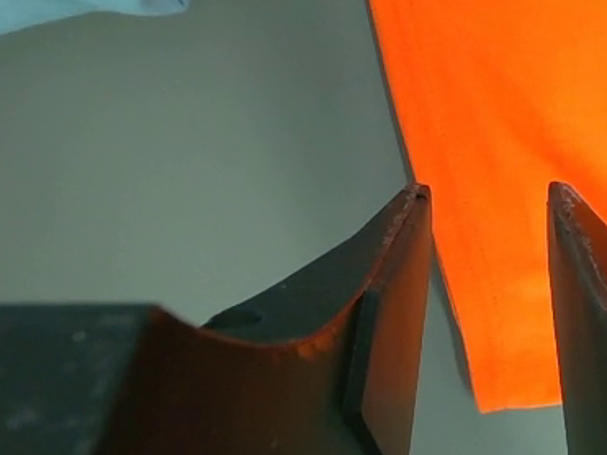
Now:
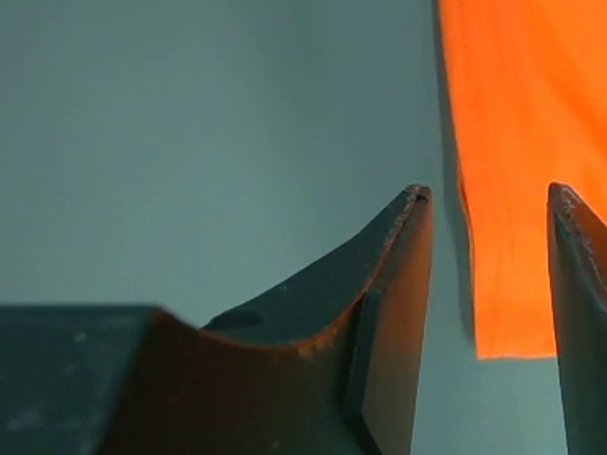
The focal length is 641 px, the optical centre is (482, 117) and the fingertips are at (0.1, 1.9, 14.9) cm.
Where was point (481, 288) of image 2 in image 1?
[473, 343]
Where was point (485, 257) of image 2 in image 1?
[472, 313]
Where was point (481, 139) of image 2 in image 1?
[448, 196]
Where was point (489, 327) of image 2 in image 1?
[487, 380]
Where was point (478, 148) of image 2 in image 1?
[446, 205]
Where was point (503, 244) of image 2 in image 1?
[487, 299]
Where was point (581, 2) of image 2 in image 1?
[530, 40]
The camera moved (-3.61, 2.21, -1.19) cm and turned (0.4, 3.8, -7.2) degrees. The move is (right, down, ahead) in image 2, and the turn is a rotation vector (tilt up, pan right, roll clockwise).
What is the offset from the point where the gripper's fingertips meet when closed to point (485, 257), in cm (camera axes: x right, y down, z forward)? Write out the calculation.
Same point in image 1: (472, 313)
Lens distortion: small
Corrected for the turn = (472, 313) rotated by (-0.4, -3.8, 7.2) degrees = (404, 313)
Parallax in x = 404 - 485 = -81 px
Pixels from centre = 404 - 482 = -78 px
Depth = (focal length * move right - pixels from centre * move ahead) / parallax = (641 * (-3.61) - (-78) * (-1.19)) / (-81) = (-2314.01 - 92.82) / (-81) = -2406.83 / (-81) = 29.7 cm
Right of the camera = (x - centre x) * depth / focal length = (485 - 482) * 29.7 / 641 = 0.1 cm
Down from the camera = (y - centre y) * depth / focal length = (257 - 117) * 29.7 / 641 = 6.5 cm
From the fingertips = (right, down, depth) - fingertips = (0.1, 6.5, 29.7) - (0.1, 1.9, 14.9) = (0.0, 4.6, 14.8) cm
Is that point where the fingertips would close? no
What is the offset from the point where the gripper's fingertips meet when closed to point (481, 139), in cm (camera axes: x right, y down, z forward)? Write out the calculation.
Same point in image 1: (448, 196)
Lens distortion: small
Corrected for the turn = (448, 196) rotated by (-0.4, -3.8, 7.2) degrees = (395, 193)
Parallax in x = 395 - 481 = -86 px
Pixels from centre = 395 - 482 = -87 px
Depth = (focal length * move right - pixels from centre * move ahead) / parallax = (641 * (-3.61) - (-87) * (-1.19)) / (-86) = (-2314.01 - 103.53) / (-86) = -2417.54 / (-86) = 28.1 cm
Right of the camera = (x - centre x) * depth / focal length = (481 - 482) * 28.1 / 641 = 0.0 cm
Down from the camera = (y - centre y) * depth / focal length = (139 - 117) * 28.1 / 641 = 1.0 cm
From the fingertips = (right, down, depth) - fingertips = (0.0, 1.0, 28.1) - (0.1, 1.9, 14.9) = (-0.1, -0.9, 13.2) cm
Is that point where the fingertips would close? no
